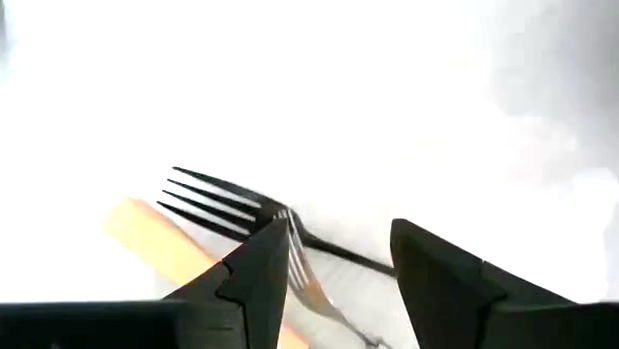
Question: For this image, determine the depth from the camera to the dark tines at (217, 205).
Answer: 19.4cm

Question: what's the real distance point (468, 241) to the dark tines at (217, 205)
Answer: 15.8cm

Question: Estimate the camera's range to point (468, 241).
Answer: 21.7cm

